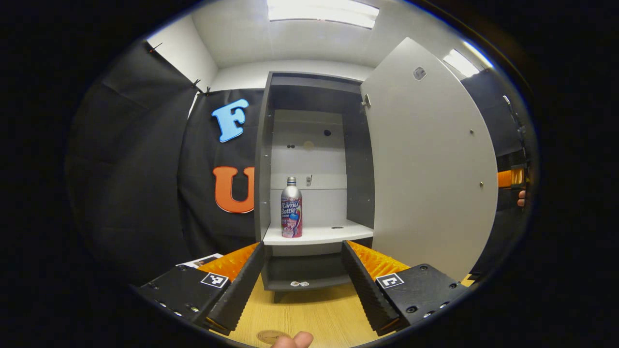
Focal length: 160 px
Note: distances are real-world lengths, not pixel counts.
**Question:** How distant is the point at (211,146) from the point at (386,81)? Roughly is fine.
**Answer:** about 38 inches

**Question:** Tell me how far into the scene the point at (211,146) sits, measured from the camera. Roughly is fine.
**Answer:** about 32 inches

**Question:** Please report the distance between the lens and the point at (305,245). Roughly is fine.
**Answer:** about 24 inches

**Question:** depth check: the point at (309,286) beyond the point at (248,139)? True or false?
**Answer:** false

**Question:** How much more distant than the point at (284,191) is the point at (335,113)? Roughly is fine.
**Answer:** about 11 inches

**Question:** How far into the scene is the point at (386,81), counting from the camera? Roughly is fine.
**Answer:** about 13 inches

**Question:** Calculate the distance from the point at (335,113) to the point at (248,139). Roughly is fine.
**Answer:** about 21 inches

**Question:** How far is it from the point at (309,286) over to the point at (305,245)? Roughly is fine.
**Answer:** about 10 inches

